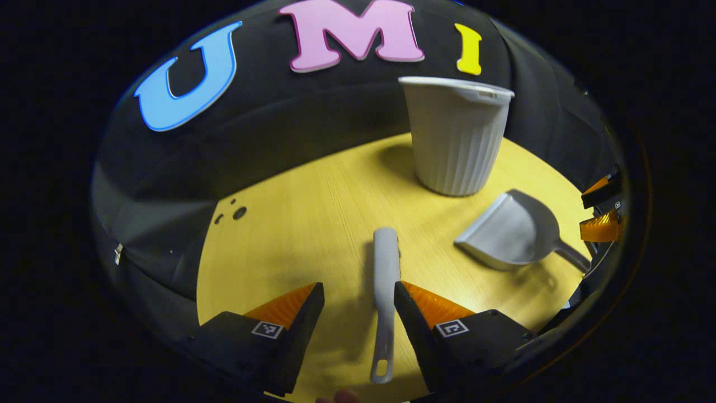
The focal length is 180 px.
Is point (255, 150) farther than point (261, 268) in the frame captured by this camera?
Yes

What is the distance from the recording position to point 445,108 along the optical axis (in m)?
0.191

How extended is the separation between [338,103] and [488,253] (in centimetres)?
44.8

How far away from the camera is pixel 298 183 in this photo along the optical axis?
451 mm

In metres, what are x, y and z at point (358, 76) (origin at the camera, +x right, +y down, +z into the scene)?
(0.004, -0.337, 0.310)

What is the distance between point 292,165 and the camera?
0.464m

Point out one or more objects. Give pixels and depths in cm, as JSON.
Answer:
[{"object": "desktop", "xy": [312, 224], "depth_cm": 34.4}]

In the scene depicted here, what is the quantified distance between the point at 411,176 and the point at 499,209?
0.210 metres

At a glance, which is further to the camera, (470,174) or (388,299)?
(470,174)

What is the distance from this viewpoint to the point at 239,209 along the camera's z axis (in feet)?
1.380

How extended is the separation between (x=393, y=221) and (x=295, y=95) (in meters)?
0.360

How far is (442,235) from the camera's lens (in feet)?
0.878

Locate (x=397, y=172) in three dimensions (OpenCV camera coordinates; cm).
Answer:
(9.8, -8.8, 40.7)

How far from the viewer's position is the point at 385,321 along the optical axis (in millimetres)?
140

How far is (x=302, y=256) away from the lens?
295mm

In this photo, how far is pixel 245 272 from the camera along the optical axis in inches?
11.04

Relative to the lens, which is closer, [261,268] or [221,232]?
[261,268]

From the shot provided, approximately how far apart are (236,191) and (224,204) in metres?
0.070
